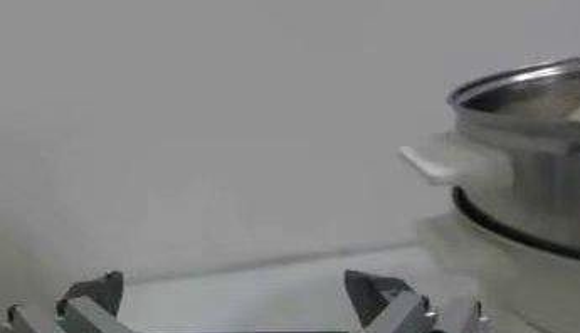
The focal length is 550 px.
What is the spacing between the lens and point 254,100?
0.659m

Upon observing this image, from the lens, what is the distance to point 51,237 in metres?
0.679

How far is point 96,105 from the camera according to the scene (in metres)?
0.644

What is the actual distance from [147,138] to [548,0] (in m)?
0.486

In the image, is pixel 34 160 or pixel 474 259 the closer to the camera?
pixel 474 259

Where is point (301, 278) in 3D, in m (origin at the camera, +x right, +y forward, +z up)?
(0.011, 0.661, -0.131)

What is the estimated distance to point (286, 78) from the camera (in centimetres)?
65.6

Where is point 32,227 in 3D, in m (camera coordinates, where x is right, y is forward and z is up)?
(-0.332, 0.674, -0.080)

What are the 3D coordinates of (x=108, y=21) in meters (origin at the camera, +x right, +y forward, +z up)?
(-0.214, 0.622, 0.171)

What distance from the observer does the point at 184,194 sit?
2.231 feet

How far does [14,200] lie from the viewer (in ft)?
2.177

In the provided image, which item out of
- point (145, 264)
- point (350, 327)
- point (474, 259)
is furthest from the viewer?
point (145, 264)

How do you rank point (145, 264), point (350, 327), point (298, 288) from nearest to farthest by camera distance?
point (350, 327) → point (298, 288) → point (145, 264)

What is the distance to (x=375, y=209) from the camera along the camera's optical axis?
70.5cm

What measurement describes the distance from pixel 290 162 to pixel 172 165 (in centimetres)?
14.4

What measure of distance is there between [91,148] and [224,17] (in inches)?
8.95

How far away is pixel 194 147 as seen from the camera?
2.187 ft

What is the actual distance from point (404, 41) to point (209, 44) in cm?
22.5

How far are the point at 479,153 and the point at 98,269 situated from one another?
1.723ft

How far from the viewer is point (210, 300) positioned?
2.071 feet

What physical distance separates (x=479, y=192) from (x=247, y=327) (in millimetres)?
297

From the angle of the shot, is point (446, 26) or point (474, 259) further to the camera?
point (446, 26)
